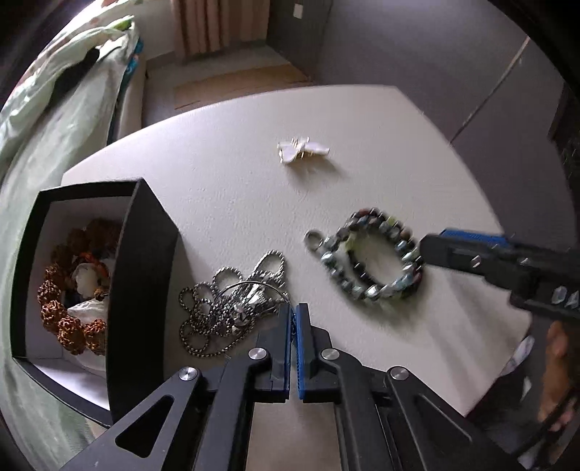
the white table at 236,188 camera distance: 14.9 cm
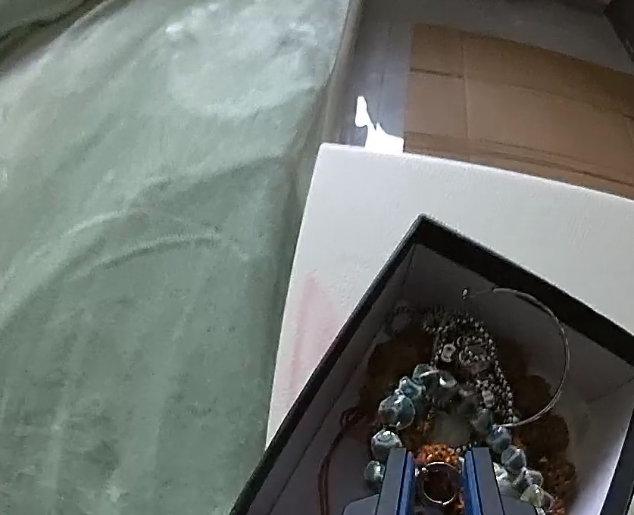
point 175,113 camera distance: 27.9 cm
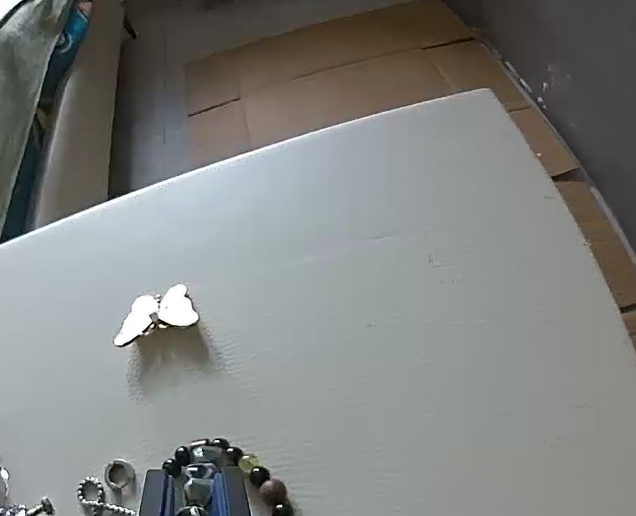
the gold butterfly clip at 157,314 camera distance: 22.2 cm
